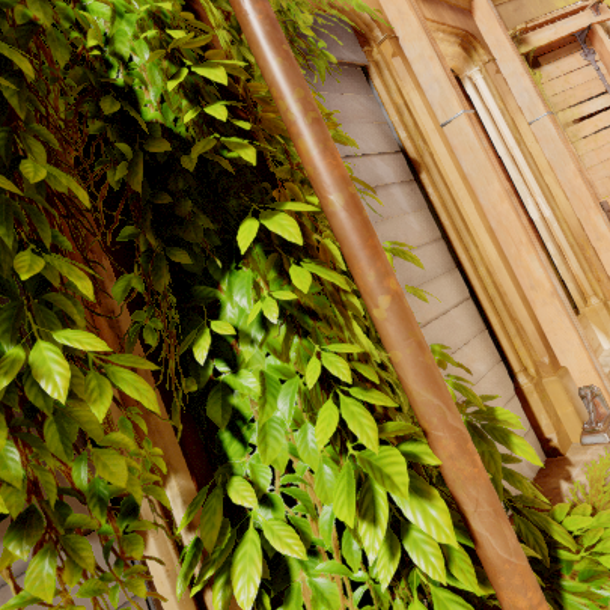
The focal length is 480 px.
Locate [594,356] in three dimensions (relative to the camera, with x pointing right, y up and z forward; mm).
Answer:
(2399, -405, 3907)

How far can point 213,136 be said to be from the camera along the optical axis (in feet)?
6.46

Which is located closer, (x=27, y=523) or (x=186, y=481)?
(x=27, y=523)

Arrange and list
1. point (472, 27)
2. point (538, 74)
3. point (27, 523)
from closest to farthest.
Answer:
point (27, 523), point (472, 27), point (538, 74)

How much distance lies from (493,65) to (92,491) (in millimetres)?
6022

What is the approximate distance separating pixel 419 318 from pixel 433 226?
0.92 m

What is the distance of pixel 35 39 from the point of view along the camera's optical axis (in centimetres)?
180

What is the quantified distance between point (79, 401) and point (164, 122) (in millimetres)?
1117

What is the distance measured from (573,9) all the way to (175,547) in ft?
23.1

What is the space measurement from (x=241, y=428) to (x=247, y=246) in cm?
70

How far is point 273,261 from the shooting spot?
79.1 inches

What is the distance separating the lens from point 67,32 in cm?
190

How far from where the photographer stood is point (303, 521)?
191 centimetres

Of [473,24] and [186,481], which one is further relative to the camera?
[473,24]

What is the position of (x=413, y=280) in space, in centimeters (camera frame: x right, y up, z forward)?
(81, 20, 354)

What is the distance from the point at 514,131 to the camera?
546 centimetres

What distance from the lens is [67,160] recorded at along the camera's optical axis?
178cm

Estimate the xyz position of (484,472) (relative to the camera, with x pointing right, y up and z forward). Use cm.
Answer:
(68, -61, 186)

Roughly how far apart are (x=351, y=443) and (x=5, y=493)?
3.68ft

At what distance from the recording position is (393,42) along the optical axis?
4.01m

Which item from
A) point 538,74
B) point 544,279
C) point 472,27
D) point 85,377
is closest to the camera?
point 85,377

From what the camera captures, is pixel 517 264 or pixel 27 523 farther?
pixel 517 264

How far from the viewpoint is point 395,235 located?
3570 millimetres
